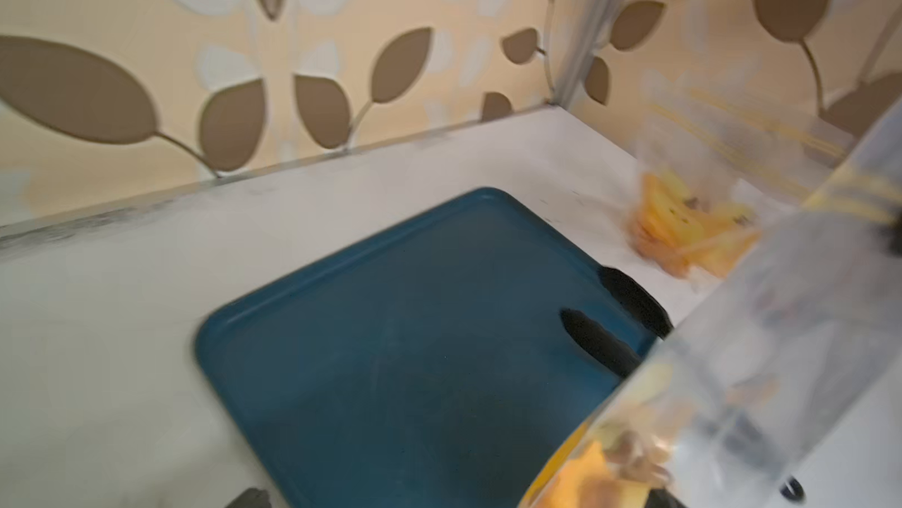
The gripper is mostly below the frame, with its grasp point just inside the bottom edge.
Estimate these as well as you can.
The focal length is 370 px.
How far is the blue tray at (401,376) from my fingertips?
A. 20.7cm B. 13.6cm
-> A
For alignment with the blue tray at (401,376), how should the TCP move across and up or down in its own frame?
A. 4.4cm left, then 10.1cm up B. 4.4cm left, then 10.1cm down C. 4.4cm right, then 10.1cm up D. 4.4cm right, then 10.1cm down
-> B
